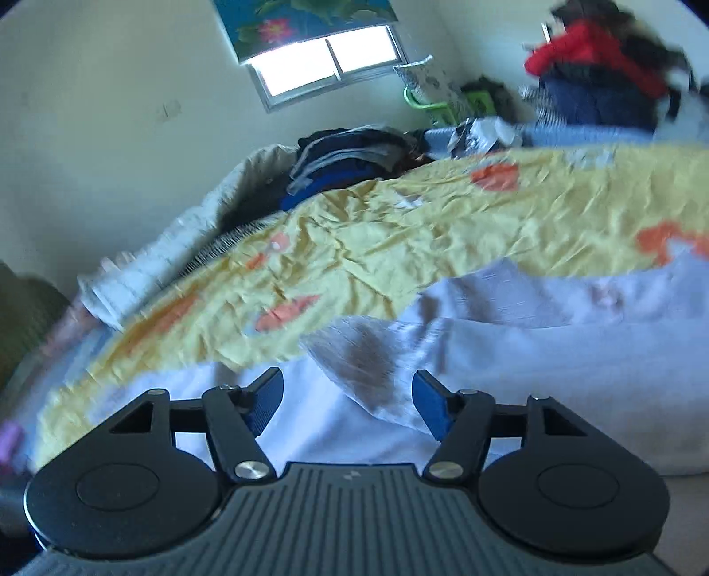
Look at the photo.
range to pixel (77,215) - 1.46 m
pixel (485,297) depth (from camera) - 0.25 m
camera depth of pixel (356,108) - 1.96 m
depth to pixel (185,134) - 1.62 m
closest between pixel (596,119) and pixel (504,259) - Pixel (504,259)
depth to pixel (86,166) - 1.40 m
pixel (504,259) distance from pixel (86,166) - 2.19 m
